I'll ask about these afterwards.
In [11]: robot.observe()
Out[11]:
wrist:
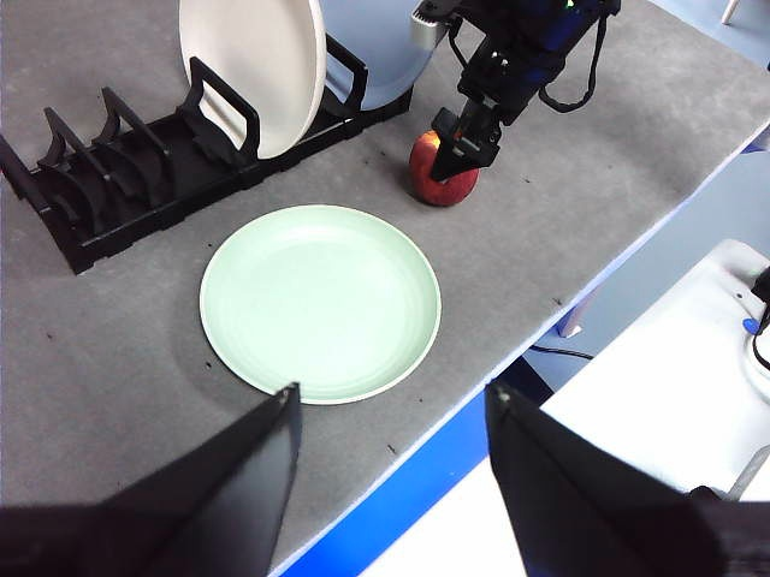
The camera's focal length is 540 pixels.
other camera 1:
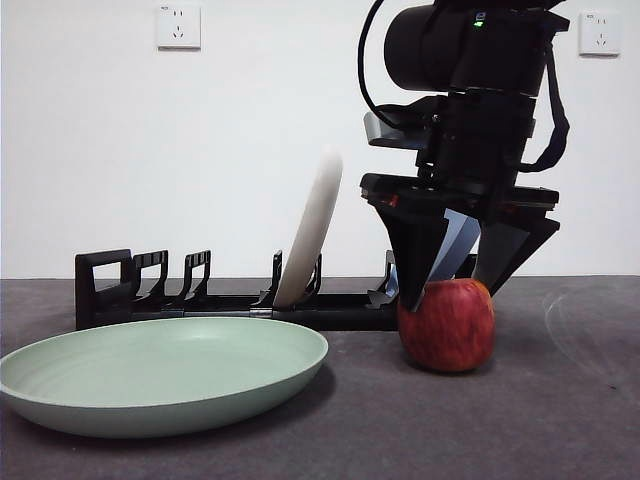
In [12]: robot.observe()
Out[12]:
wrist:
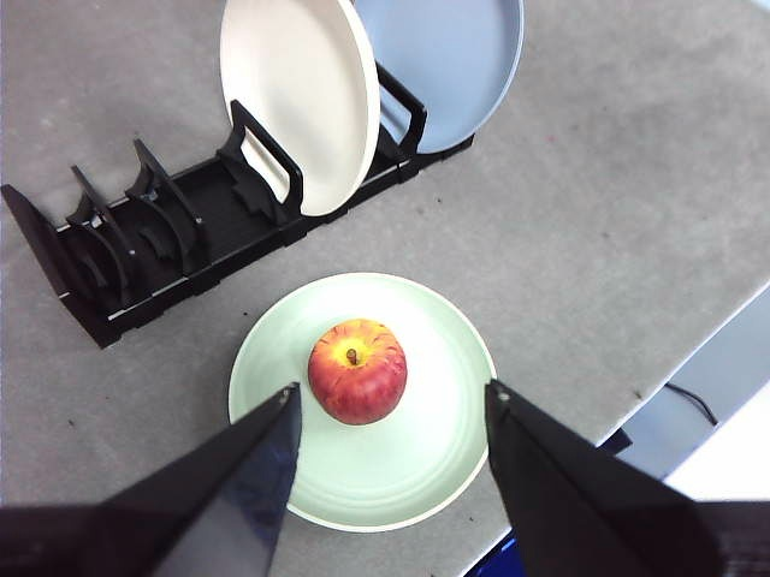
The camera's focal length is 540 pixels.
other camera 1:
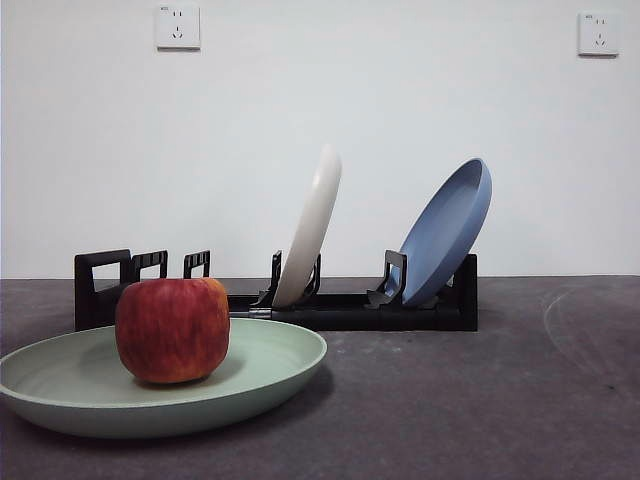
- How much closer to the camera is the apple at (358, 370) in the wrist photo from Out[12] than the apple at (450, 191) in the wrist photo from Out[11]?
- 18.7 cm
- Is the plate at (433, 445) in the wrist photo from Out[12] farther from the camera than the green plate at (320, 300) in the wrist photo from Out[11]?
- no
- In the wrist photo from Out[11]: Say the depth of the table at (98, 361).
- 42.6 cm
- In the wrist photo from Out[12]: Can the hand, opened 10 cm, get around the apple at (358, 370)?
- yes
